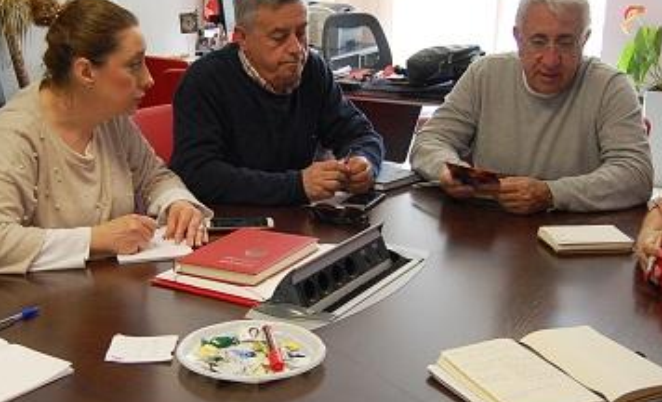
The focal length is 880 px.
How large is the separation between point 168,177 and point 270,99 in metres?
0.50

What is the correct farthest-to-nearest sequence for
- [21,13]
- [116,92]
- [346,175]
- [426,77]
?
1. [21,13]
2. [426,77]
3. [346,175]
4. [116,92]

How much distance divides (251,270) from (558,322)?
59 centimetres

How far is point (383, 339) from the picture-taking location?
151 centimetres

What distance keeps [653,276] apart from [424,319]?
1.75 ft

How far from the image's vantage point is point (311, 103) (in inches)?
109

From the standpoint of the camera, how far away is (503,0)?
5.48m

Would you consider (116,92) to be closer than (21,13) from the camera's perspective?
Yes

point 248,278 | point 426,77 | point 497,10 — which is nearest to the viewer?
point 248,278

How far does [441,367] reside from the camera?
1373 millimetres

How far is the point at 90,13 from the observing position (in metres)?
2.03

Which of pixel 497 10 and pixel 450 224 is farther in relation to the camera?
pixel 497 10

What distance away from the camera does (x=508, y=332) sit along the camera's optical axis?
1561 millimetres

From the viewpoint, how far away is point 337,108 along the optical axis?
285cm

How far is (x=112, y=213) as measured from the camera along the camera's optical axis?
2.14 metres

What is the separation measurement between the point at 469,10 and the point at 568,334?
14.6 ft

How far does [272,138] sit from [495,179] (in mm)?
696

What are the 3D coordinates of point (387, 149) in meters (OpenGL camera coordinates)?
(0.22, 0.20, -3.41)

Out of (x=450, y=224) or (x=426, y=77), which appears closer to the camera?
(x=450, y=224)

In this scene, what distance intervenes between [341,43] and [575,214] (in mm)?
2304

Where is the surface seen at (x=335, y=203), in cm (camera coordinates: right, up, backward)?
(1, -1, -227)

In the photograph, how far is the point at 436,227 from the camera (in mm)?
2188

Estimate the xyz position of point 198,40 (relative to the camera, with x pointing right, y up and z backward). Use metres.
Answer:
(-0.87, 1.05, -5.73)
